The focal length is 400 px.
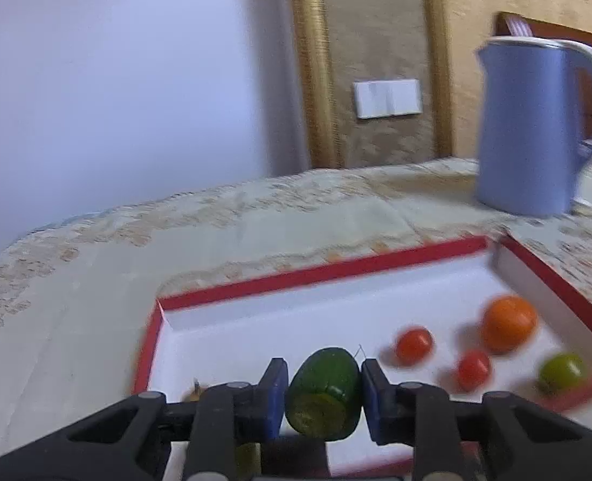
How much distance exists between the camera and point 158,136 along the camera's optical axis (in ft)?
3.006

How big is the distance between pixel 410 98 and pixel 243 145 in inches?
17.22

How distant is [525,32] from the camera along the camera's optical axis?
95.0cm

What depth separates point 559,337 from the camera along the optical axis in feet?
0.836

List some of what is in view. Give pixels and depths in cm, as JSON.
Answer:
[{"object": "red tray", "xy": [560, 284], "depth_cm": 27.0}, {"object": "green fruit", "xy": [561, 371], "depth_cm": 19.4}]

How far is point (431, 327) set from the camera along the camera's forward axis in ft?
0.971

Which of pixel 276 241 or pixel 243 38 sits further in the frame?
pixel 243 38

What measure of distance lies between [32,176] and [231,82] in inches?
21.84

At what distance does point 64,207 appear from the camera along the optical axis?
901mm

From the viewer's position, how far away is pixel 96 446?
2.52 inches

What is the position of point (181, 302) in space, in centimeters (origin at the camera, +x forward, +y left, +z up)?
(32.9, 9.7, -5.1)

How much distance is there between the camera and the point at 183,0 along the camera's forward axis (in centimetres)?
81.4

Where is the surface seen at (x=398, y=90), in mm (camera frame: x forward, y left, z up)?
(938, -249, 378)

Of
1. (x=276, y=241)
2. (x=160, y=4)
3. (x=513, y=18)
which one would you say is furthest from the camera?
(x=513, y=18)

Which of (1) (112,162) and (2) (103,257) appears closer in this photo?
(2) (103,257)

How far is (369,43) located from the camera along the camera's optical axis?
0.882 m

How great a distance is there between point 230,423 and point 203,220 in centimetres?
50.9

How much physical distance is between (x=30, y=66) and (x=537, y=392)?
1.109 meters
